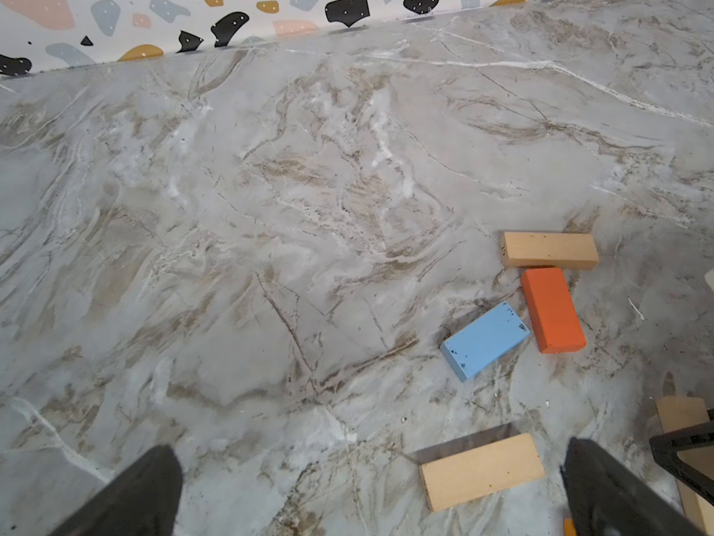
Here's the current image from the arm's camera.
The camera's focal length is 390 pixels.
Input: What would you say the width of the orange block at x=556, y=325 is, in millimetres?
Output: I'd say 34 mm.
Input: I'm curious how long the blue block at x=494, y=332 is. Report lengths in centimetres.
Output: Somewhere around 6.3 cm.
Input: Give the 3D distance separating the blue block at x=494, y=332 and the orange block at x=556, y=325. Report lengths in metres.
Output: Somewhere around 0.048 m.
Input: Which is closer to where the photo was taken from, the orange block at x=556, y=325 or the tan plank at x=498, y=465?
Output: The nearer one is the tan plank.
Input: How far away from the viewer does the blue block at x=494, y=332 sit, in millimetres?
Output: Looks like 290 mm.
